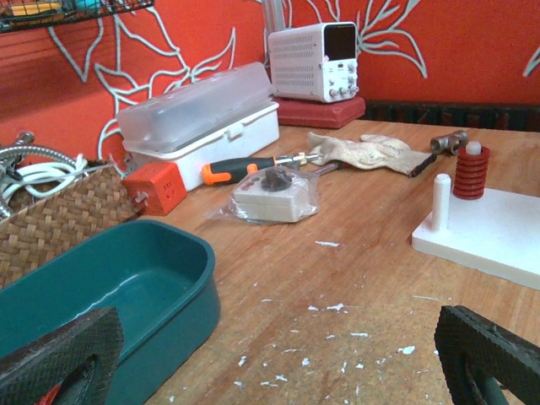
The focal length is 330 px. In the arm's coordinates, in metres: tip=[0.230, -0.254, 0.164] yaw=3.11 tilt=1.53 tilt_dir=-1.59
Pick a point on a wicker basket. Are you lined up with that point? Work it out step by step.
Wicker basket: pixel (94, 204)
Spot straight below the gripper: below the picture
Gap right in the picture ≈ -0.257 m
Gap up in the picture ≈ 0.301 m
Picture right, in the arm's axes = (cos(yaw), sin(yaw)) = (cos(3.11), sin(3.11)) = (-1.000, 0.032)
Picture up, in the arm's axes = (-sin(yaw), cos(yaw)) = (-0.032, -1.000)
Move = gap right × picture right + gap up × picture up = -0.257 × (-1.000, 0.032) + 0.301 × (-0.032, -1.000) = (0.247, -0.309) m
Target = tip + move = (0.230, -0.254) + (0.247, -0.309) = (0.477, -0.563) m
Length of the move = √(0.247² + (-0.309)²) = 0.396 m
Lined up (within 0.02 m)? 0.396 ≥ 0.02, so no
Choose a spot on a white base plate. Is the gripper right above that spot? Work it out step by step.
White base plate: pixel (492, 235)
Spot straight below the gripper: below the picture
Gap right in the picture ≈ 0.175 m
Gap up in the picture ≈ 0.187 m
Picture right, in the arm's axes = (cos(yaw), sin(yaw)) = (cos(3.11), sin(3.11)) = (-1.000, 0.032)
Picture up, in the arm's axes = (-sin(yaw), cos(yaw)) = (-0.032, -1.000)
Move = gap right × picture right + gap up × picture up = 0.175 × (-1.000, 0.032) + 0.187 × (-0.032, -1.000) = (-0.181, -0.181) m
Target = tip + move = (0.230, -0.254) + (-0.181, -0.181) = (0.049, -0.435) m
Length of the move = √((-0.181)² + (-0.181)²) = 0.256 m
Lined up (within 0.02 m)? 0.256 ≥ 0.02, so no
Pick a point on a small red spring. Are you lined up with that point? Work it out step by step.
Small red spring: pixel (471, 166)
Spot straight below the gripper: below the picture
Gap right in the picture ≈ 0.185 m
Gap up in the picture ≈ 0.251 m
Picture right, in the arm's axes = (cos(yaw), sin(yaw)) = (cos(3.11), sin(3.11)) = (-1.000, 0.032)
Picture up, in the arm's axes = (-sin(yaw), cos(yaw)) = (-0.032, -1.000)
Move = gap right × picture right + gap up × picture up = 0.185 × (-1.000, 0.032) + 0.251 × (-0.032, -1.000) = (-0.193, -0.245) m
Target = tip + move = (0.230, -0.254) + (-0.193, -0.245) = (0.037, -0.499) m
Length of the move = √((-0.193)² + (-0.245)²) = 0.312 m
Lined up (within 0.02 m)? 0.312 ≥ 0.02, so no
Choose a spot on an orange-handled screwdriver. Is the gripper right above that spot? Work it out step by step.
Orange-handled screwdriver: pixel (225, 172)
Spot straight below the gripper: below the picture
Gap right in the picture ≈ -0.106 m
Gap up in the picture ≈ 0.407 m
Picture right, in the arm's axes = (cos(yaw), sin(yaw)) = (cos(3.11), sin(3.11)) = (-1.000, 0.032)
Picture up, in the arm's axes = (-sin(yaw), cos(yaw)) = (-0.032, -1.000)
Move = gap right × picture right + gap up × picture up = -0.106 × (-1.000, 0.032) + 0.407 × (-0.032, -1.000) = (0.093, -0.410) m
Target = tip + move = (0.230, -0.254) + (0.093, -0.410) = (0.323, -0.664) m
Length of the move = √(0.093² + (-0.410)²) = 0.420 m
Lined up (within 0.02 m)? 0.420 ≥ 0.02, so no
